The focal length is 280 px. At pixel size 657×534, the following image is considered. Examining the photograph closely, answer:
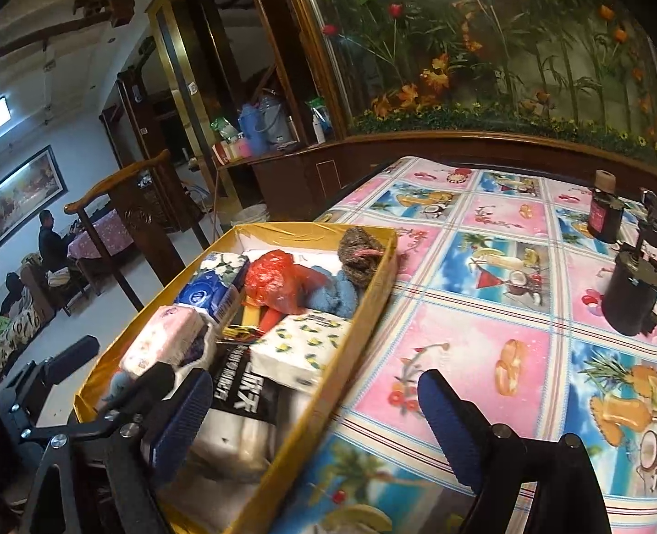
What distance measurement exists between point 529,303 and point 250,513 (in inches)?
10.73

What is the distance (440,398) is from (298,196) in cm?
162.9

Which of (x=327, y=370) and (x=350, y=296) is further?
(x=350, y=296)

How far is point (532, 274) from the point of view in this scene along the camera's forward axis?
243mm

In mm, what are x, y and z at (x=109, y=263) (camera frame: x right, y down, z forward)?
(-747, -31, 751)

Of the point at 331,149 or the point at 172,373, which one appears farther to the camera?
the point at 331,149

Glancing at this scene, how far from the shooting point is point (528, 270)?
0.25 metres

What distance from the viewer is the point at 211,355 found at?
0.18m

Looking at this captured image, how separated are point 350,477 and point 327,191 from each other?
1.57 meters

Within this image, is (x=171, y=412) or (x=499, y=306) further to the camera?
(x=499, y=306)

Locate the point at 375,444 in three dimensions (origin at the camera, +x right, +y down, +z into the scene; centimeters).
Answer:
(3.2, 11.3, 15.3)

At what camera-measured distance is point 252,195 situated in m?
2.15

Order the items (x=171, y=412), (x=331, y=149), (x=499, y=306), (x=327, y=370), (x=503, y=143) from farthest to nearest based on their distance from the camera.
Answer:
1. (x=331, y=149)
2. (x=503, y=143)
3. (x=499, y=306)
4. (x=327, y=370)
5. (x=171, y=412)

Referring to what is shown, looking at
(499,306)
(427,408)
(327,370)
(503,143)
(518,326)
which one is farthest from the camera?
(503,143)

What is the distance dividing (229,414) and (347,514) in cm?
9.6

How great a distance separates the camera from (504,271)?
0.26m

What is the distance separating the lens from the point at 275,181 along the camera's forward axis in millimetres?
1666

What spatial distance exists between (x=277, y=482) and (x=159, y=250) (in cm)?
100.5

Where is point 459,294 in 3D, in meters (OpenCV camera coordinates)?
(0.127, 0.025, 0.251)

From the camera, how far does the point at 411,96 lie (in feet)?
3.68

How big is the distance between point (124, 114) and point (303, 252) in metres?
4.81

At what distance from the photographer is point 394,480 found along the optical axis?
129mm

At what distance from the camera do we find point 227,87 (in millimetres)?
1824
